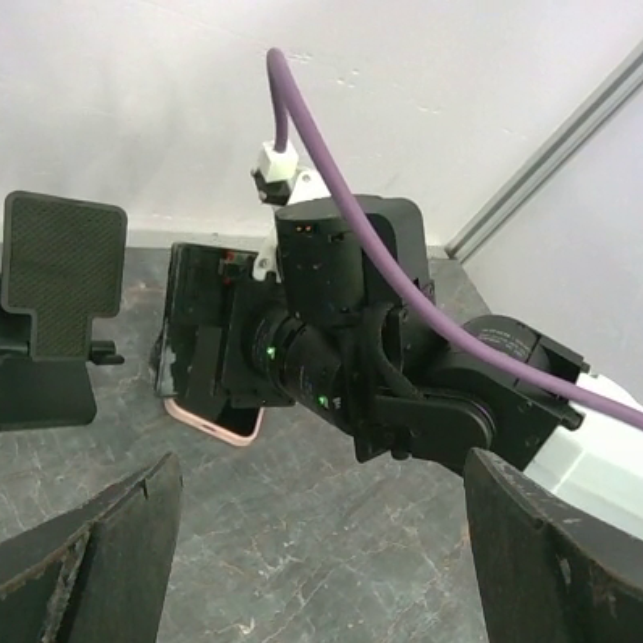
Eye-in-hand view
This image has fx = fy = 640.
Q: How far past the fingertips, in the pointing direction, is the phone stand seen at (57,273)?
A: Around 20.4 centimeters forward.
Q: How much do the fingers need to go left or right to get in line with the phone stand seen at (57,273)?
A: From here, 15.6 centimeters to the left.
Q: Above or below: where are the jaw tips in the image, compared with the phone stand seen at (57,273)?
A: In the image, the jaw tips are below the phone stand seen at (57,273).
